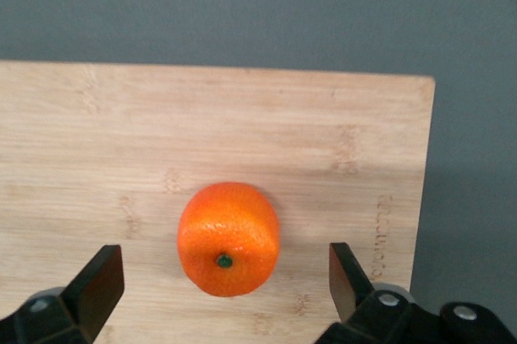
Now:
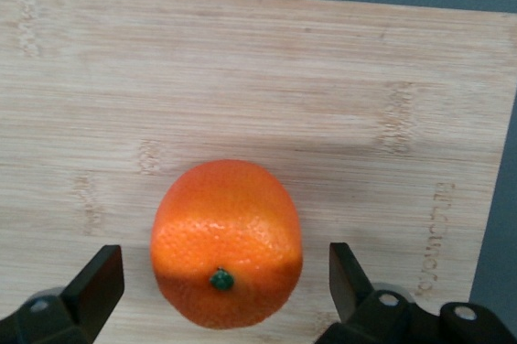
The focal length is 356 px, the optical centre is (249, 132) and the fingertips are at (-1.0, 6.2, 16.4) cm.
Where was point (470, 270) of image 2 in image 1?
[409, 260]
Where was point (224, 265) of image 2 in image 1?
[226, 251]
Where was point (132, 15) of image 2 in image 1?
[160, 83]
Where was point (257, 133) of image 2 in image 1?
[248, 162]
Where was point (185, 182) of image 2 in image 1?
[198, 198]
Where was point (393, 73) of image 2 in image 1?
[341, 119]
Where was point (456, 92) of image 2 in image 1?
[387, 131]
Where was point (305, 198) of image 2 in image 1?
[284, 208]
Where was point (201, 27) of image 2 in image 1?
[208, 91]
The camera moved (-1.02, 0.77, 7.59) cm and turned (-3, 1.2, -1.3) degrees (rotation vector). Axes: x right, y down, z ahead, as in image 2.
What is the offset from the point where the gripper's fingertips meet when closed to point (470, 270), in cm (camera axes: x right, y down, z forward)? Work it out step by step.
Match in image 1: (409, 260)
Lens distortion: small
With the camera's turn undone = (409, 260) rotated by (3, -1.2, 1.3) degrees = (395, 242)
Disparity in x = 395 - 470 = -75 px
Pixels from centre = 395 - 249 = 146 px
Depth = (focal length · move right - pixels from centre · move ahead) / disparity = (356 · (-1.02) - 146 · 7.59) / (-75) = (-363.12 - 1108.14) / (-75) = -1471.26 / (-75) = 19.6 cm
Right of the camera ≈ 12.3 cm
Down from the camera ≈ 7.7 cm
Offset = (right, down, depth) - fingertips = (12.3, 7.7, 19.6) - (-1.0, 6.2, 16.4) = (13.3, 1.5, 3.2) cm
Would the fingertips close on that exact spot? no
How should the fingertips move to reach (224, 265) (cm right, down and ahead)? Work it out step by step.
Match in image 1: (226, 251)
Lens distortion: small
With the camera's turn undone = (226, 251) rotated by (3, -1.2, 1.3) degrees = (216, 230)
Disparity in y = 230 - 265 = -35 px
Pixels from centre = 230 - 132 = 98 px
Depth = (focal length · move down - pixels from centre · move ahead) / disparity = (356 · 0.77 - 98 · 7.59) / (-35) = (274.12 - 743.82) / (-35) = -469.7 / (-35) = 13.4 cm
Right of the camera = (x - centre x) · depth / focal length = (224 - 249) · 13.4 / 356 = -0.9 cm
Down from the camera = (y - centre y) · depth / focal length = (265 - 132) · 13.4 / 356 = 5.0 cm
Offset = (right, down, depth) - fingertips = (-0.9, 5.0, 13.4) - (-1.0, 6.2, 16.4) = (0.1, -1.2, -3.0) cm
Would the fingertips close on that exact spot? maybe
